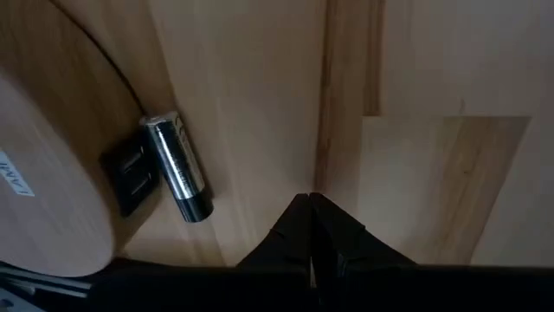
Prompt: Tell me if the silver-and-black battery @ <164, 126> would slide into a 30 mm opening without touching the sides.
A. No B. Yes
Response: B

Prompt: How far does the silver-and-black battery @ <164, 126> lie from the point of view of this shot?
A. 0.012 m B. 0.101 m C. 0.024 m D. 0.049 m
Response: B

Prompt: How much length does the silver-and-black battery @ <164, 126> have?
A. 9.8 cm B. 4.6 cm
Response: B

